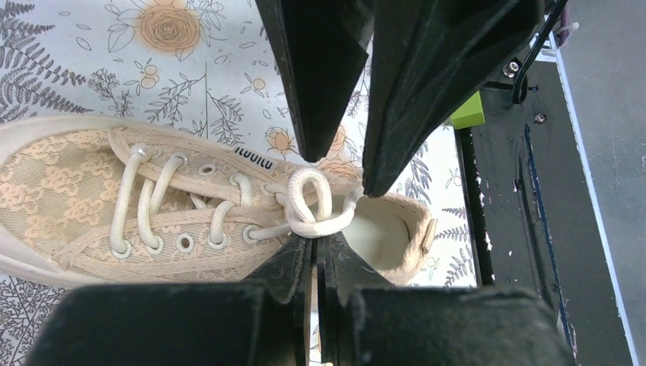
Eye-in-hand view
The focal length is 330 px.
1. What's farther from the viewpoint: the spot at [232, 52] or the spot at [403, 65]?
The spot at [232, 52]
2. is the camera less than 30 centimetres away from the spot at [240, 240]
Yes
3. camera to the spot at [264, 184] distance pls
Roughly is fine.
17 centimetres
4. How far away does the spot at [551, 116] sit from the point where this was shot? Roughly is fine.
31 centimetres
5. What's the distance from my viewpoint to the spot at [539, 283]? Roughly is fine.
27 centimetres
6. What depth does the camera see the spot at [535, 199] at? Roughly is fine.
29 centimetres
7. What is the Euclidean distance between the spot at [535, 199] and the spot at [264, 184]? Roughly is fine.
25 centimetres
